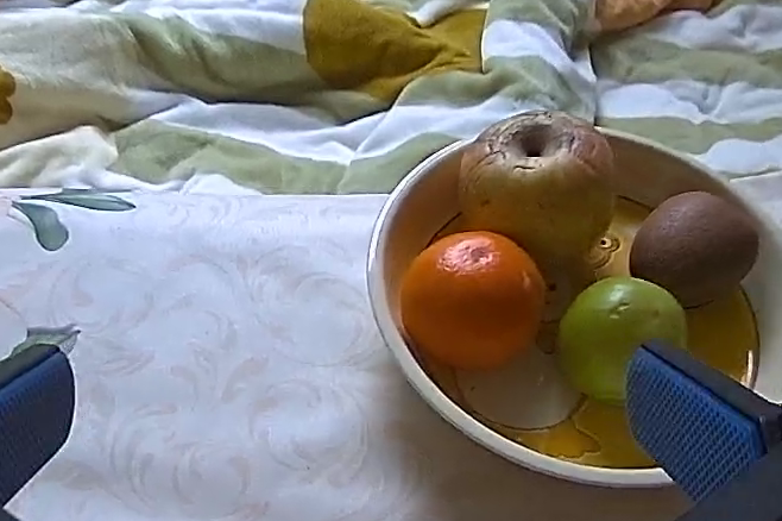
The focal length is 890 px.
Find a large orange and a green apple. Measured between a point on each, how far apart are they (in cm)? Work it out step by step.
Large orange: at (471, 294), depth ≈ 33.4 cm
Green apple: at (617, 315), depth ≈ 32.5 cm
Gap in the image plane ≈ 5.7 cm
Depth gap = 33.4 − 32.5 = 0.9 cm
Distance = √(gap in the image plane² + depth gap²) = √(5.7² + 0.9²) = 5.8 cm
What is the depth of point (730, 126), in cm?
78.5
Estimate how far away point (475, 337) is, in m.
0.33
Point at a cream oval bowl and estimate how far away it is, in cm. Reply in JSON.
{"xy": [418, 213], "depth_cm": 40.0}
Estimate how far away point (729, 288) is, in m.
0.37
